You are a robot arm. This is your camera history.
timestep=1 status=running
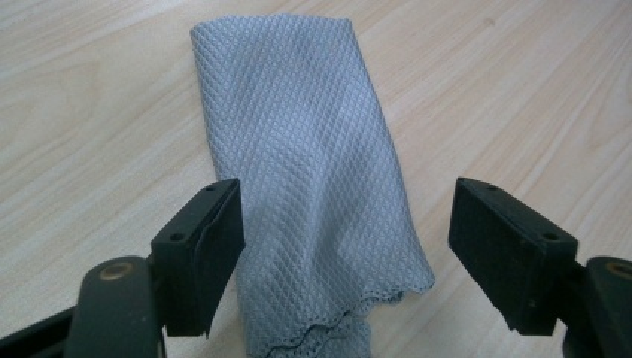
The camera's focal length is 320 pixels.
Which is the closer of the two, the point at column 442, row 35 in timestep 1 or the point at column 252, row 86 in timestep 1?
point at column 252, row 86 in timestep 1
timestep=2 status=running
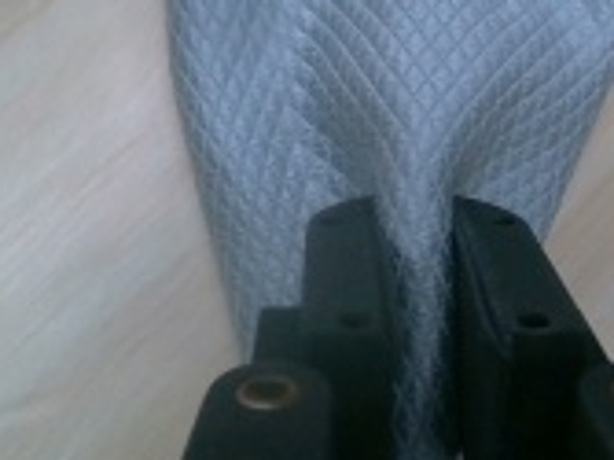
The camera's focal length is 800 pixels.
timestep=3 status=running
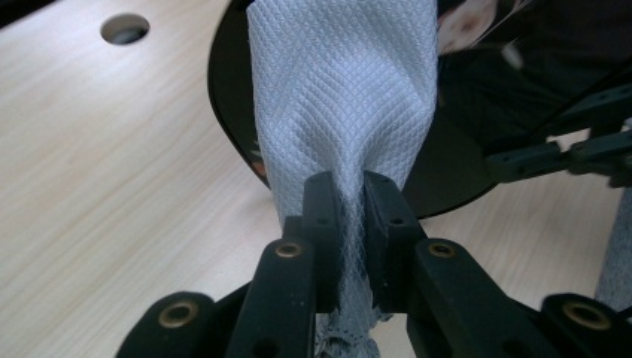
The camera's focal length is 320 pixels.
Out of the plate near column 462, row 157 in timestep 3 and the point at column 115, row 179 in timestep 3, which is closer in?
plate near column 462, row 157 in timestep 3
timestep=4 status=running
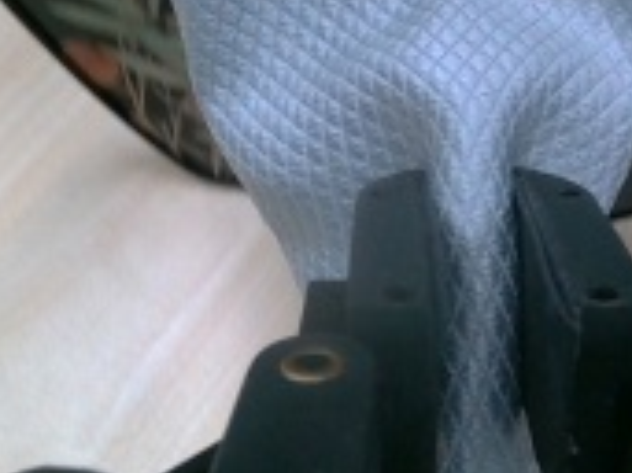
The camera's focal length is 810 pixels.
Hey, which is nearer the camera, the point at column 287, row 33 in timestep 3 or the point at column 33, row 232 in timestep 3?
point at column 287, row 33 in timestep 3
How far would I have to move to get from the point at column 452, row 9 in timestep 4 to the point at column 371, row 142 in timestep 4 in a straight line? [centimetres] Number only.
1.8
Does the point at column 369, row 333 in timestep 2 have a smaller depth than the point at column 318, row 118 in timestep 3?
Yes.
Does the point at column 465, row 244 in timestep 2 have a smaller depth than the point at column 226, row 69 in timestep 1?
Yes.
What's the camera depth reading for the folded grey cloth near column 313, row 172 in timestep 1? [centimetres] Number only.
12.2
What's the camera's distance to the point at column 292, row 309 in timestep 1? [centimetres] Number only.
10.7
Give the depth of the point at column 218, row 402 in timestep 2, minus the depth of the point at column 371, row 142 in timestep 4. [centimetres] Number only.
-2.8
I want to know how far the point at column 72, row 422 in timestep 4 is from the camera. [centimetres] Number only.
21.6
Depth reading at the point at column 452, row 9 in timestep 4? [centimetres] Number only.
9.2
